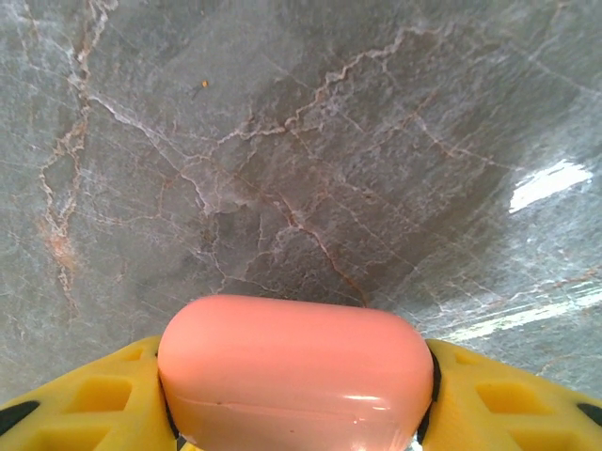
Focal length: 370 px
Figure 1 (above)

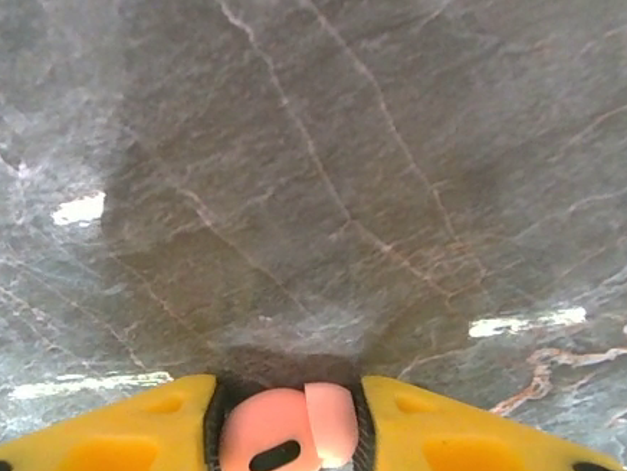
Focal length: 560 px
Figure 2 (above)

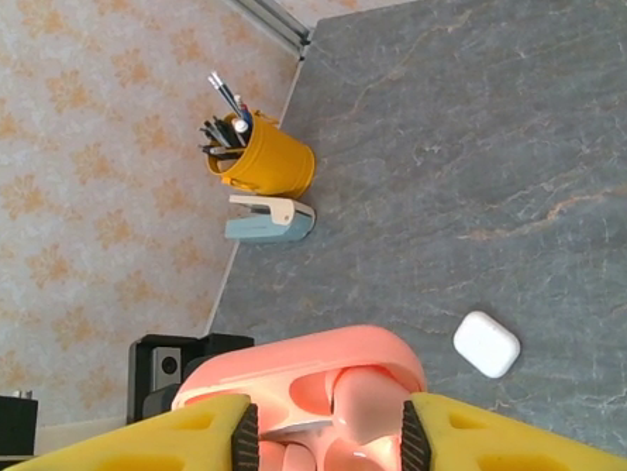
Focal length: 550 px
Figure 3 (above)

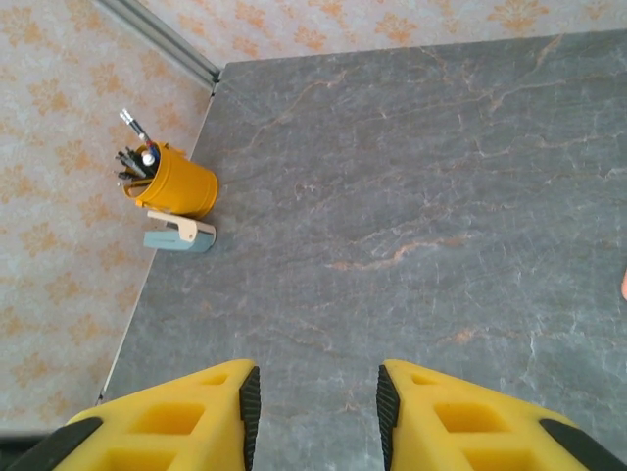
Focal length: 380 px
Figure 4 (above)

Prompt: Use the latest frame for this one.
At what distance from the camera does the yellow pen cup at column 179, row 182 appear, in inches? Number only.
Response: 23.0

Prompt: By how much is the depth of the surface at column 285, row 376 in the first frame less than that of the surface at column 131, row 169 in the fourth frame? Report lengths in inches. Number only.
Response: 20.9

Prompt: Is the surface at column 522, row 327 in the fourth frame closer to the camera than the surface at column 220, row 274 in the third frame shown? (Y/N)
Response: Y.

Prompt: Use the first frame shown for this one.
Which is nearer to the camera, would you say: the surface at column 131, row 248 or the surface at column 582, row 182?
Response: surface at column 582, row 182

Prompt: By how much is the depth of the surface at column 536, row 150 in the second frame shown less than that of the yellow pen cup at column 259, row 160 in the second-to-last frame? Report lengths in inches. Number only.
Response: 24.8

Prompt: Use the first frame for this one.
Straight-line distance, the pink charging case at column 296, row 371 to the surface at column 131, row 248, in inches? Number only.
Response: 2.9

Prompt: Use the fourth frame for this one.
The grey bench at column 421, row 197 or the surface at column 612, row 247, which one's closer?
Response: surface at column 612, row 247

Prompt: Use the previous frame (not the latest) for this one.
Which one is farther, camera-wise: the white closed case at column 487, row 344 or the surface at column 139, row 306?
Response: surface at column 139, row 306

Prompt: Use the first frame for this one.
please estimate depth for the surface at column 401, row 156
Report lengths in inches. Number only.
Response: 3.1

